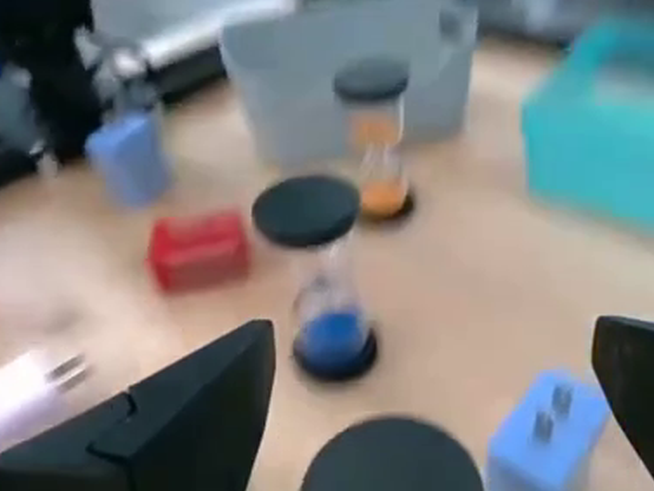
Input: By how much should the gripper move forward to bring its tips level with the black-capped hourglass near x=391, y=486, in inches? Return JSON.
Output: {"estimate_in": 0.6}
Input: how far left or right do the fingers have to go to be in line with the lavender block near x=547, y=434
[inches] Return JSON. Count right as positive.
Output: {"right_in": 1.8}
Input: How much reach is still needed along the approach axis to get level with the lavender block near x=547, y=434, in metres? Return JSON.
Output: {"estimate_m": 0.067}
